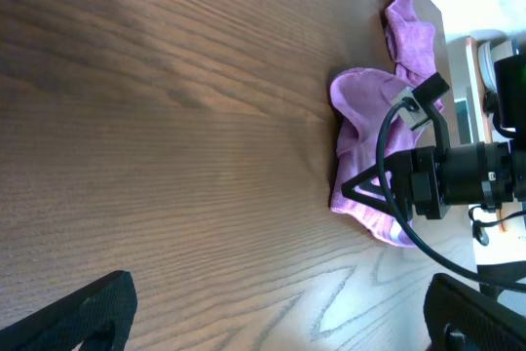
* **left/right shift for the cloth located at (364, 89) (inches; positive means left):** -4
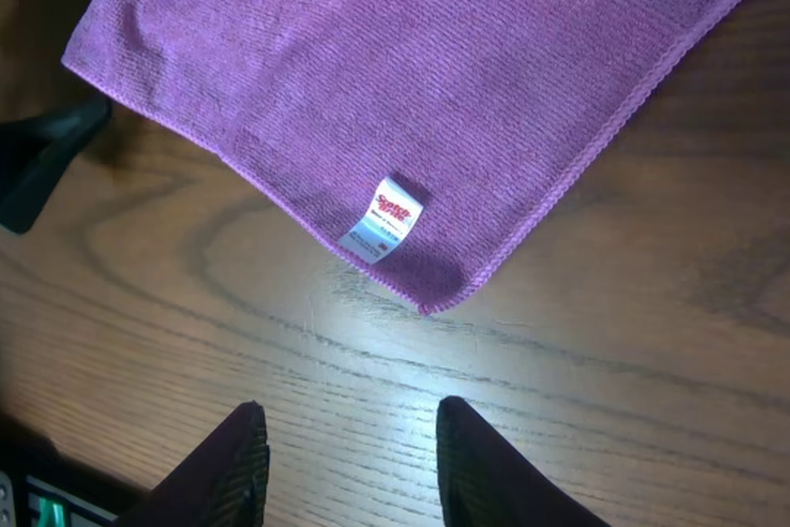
* **left/right shift for the cloth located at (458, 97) (inches; use signs: + is left):** -2
